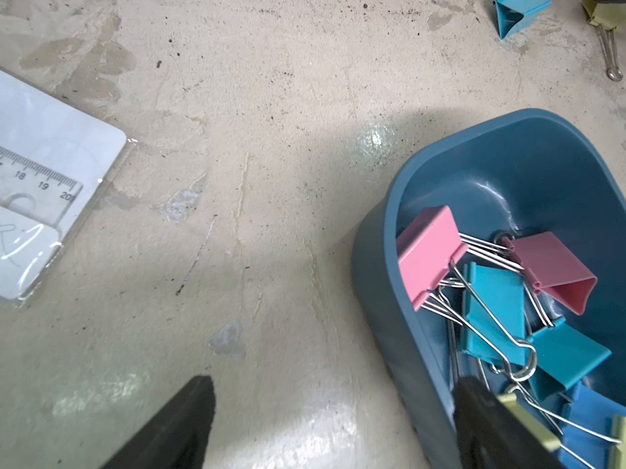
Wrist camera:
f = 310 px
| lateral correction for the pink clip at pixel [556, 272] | right |
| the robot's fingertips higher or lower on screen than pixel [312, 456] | higher |
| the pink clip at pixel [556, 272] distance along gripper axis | 9cm |
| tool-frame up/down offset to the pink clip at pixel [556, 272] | 3cm down |
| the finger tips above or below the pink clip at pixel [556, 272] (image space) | below |
